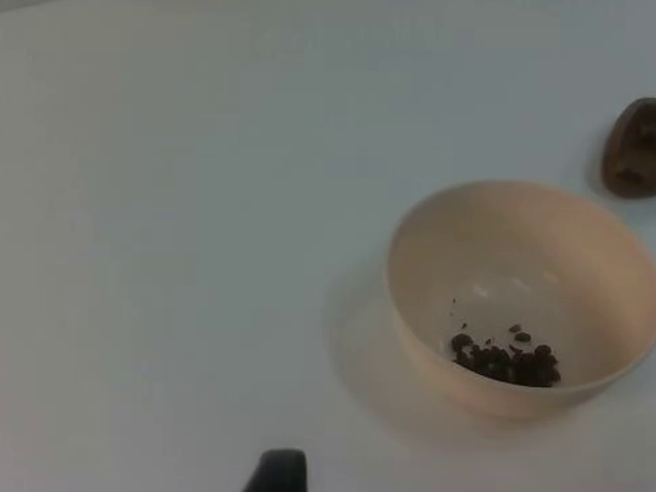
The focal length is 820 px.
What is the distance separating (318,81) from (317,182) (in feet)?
0.391

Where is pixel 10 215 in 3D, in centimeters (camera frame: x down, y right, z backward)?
(-2.0, -21.1, -55.1)

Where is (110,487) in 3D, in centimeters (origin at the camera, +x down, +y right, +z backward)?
(12.4, -11.1, -41.9)

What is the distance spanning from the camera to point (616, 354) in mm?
452

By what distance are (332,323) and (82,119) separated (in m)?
0.265

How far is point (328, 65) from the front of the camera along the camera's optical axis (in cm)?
67.8

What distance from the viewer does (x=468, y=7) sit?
0.742 m

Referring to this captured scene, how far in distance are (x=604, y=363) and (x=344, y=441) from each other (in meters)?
0.152

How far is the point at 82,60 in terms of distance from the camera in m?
0.672

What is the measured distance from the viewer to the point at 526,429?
1.474 feet

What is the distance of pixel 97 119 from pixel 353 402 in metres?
0.308

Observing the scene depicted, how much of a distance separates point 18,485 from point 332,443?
0.532 feet

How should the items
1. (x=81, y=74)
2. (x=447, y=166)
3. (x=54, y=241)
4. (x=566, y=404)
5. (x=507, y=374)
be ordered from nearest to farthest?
(x=566, y=404), (x=507, y=374), (x=54, y=241), (x=447, y=166), (x=81, y=74)

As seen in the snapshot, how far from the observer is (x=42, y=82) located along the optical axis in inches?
25.63

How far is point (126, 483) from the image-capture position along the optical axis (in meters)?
0.421

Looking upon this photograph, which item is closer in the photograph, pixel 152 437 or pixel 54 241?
pixel 152 437

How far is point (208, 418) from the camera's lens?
0.448m

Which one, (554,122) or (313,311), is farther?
(554,122)

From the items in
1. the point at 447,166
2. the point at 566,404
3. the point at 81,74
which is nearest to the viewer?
the point at 566,404

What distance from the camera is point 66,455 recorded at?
16.95 inches

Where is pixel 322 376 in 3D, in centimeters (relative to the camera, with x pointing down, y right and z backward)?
(7.5, -0.3, -46.9)

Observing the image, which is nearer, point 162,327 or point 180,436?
point 180,436

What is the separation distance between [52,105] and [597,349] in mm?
429
